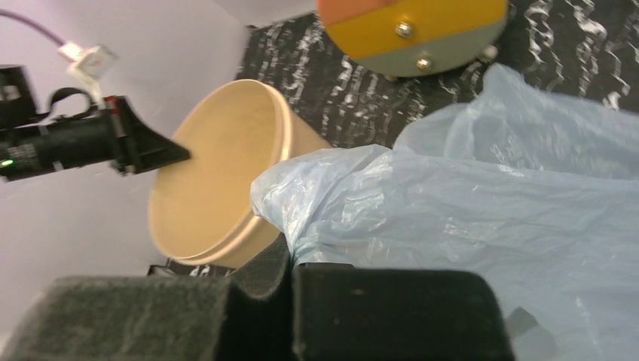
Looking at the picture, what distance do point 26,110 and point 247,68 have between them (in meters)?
0.61

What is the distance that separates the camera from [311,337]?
0.03 meters

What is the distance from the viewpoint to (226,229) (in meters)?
0.47

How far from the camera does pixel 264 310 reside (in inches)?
1.79

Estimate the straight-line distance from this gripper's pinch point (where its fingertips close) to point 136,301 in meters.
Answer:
0.12

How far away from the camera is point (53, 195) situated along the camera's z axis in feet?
2.23

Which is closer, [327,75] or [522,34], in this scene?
[522,34]

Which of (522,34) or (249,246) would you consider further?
(522,34)

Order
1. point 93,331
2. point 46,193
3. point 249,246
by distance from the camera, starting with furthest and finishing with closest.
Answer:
point 46,193 > point 249,246 > point 93,331

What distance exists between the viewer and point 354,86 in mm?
636

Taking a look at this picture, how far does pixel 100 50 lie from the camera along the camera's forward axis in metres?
0.38

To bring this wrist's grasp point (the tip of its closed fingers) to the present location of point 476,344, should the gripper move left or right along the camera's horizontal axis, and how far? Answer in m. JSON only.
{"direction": "right", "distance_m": 0.022}

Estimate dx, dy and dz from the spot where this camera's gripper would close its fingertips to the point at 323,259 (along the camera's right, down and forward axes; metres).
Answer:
(0.009, 0.004, -0.057)

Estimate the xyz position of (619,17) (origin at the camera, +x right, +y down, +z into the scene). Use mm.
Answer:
(373, -208, 405)

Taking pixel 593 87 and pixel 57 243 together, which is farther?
pixel 57 243

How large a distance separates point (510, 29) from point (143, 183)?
83.8 centimetres

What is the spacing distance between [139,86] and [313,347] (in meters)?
0.91

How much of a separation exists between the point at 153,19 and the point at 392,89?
626 millimetres

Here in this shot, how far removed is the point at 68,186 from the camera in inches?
27.53

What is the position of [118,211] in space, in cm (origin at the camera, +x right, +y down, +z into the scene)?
(-48.6, 6.7, 78.3)

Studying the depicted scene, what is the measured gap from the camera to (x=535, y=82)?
439 mm

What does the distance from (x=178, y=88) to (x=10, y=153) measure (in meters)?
0.56

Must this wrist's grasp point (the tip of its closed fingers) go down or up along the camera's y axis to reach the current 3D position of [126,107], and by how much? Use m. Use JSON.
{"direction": "up", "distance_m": 0.113}

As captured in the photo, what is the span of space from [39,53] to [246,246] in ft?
2.12

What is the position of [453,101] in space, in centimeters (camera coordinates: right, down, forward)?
(20.6, -12.7, 50.2)

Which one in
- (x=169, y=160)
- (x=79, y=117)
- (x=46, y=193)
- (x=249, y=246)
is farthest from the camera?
(x=46, y=193)

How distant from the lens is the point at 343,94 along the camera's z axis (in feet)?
2.12
